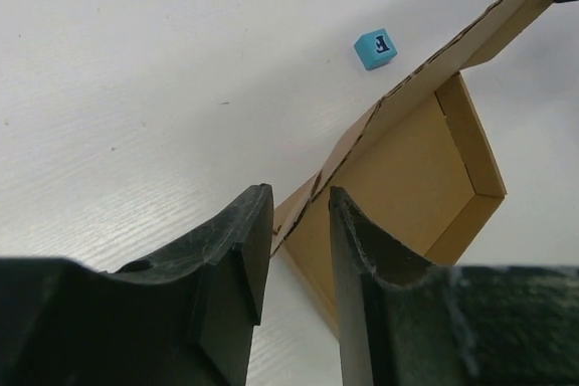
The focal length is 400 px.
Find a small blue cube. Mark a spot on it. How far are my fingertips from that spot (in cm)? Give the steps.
Where the fingertips would meet: at (299, 191), depth: about 15.0 cm
Small blue cube: at (375, 49), depth: about 37.2 cm
Ahead = object depth - fingertip depth = 37.2 - 15.0 = 22.2 cm
Right of the fingertips: about 6.5 cm
Down from the fingertips: about -11.0 cm
Straight-line distance = sqrt(ahead^2 + right^2 + down^2) = sqrt(22.2^2 + 6.5^2 + (-11.0)^2) = 25.6 cm
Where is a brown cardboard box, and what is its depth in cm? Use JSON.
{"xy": [415, 164], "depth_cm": 35.0}
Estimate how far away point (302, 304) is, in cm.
30.3
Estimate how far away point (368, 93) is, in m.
0.38
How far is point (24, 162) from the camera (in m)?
0.27
